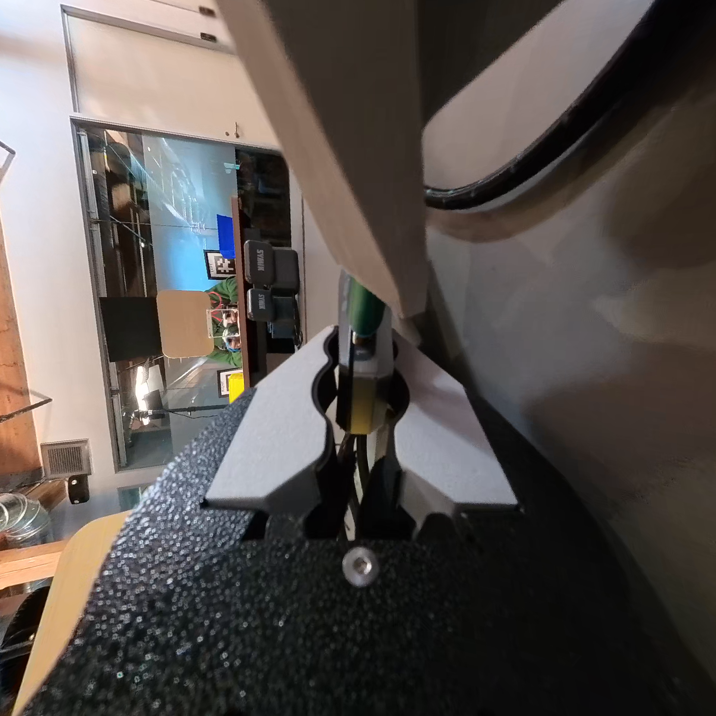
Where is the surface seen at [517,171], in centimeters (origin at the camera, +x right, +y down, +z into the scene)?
(4.3, -5.0, 8.1)

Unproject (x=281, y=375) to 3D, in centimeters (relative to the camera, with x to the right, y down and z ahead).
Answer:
(-2.5, 0.6, 9.9)

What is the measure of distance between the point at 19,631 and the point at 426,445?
2421 mm

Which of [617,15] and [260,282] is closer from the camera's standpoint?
[617,15]

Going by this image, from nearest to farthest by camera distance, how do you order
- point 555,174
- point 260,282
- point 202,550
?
point 202,550 < point 555,174 < point 260,282

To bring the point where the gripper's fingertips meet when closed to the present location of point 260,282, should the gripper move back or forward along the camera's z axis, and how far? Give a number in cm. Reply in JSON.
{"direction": "forward", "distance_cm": 34.5}

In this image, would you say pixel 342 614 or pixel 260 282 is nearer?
pixel 342 614

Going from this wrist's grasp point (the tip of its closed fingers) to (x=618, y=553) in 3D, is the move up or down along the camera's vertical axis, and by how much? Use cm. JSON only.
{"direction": "down", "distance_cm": 5.9}

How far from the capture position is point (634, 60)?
0.190ft

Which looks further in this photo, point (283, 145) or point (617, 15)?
point (617, 15)

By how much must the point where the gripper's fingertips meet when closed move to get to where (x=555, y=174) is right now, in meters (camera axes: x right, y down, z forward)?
(0.051, -0.032, -0.074)

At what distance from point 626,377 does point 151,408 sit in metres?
1.818

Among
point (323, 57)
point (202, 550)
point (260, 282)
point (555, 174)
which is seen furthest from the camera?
point (260, 282)

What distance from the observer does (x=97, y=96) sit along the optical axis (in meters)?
3.037

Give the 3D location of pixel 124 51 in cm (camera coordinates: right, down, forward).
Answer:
(-238.2, -312.3, 306.3)

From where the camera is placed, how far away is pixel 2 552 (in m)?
2.234

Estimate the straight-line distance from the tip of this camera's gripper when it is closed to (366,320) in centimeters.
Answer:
6.5

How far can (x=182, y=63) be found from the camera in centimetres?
322.4

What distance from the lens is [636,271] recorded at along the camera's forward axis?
0.062 metres

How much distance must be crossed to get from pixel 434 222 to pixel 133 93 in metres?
4.675

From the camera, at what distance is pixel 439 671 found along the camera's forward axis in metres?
0.040

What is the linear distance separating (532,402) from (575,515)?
0.034 meters

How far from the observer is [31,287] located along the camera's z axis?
3.025 m

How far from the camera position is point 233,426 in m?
0.080

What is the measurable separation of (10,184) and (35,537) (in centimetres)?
326.4

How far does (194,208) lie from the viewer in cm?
345.0

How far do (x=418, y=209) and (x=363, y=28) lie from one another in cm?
2.1
